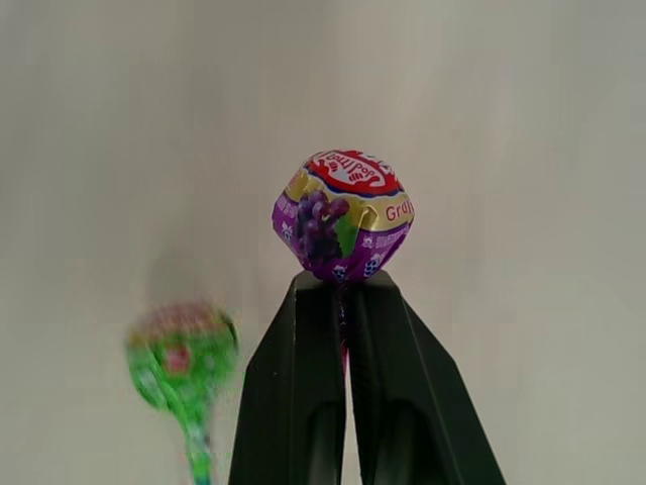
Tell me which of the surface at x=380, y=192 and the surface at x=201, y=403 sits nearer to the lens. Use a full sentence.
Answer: Depth-wise, of the surface at x=380, y=192 and the surface at x=201, y=403, the nearer is the surface at x=380, y=192.
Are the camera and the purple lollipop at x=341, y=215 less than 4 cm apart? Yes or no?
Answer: No.
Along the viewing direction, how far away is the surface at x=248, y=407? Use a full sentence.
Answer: The distance between the lens and the surface at x=248, y=407 is 6.1 cm.
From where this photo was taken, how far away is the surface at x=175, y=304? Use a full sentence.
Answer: The camera's distance to the surface at x=175, y=304 comes out to 12.5 cm.
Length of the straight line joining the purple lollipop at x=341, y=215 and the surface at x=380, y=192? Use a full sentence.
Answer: A straight line from the purple lollipop at x=341, y=215 to the surface at x=380, y=192 would be 1.0 cm long.
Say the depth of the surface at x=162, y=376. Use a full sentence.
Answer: The camera depth at the surface at x=162, y=376 is 12.0 cm.
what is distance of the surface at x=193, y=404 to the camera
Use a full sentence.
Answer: The range from the camera to the surface at x=193, y=404 is 12.0 cm.
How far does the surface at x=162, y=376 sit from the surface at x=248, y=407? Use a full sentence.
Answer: Taking depth into account, the surface at x=248, y=407 and the surface at x=162, y=376 are 7.1 cm apart.
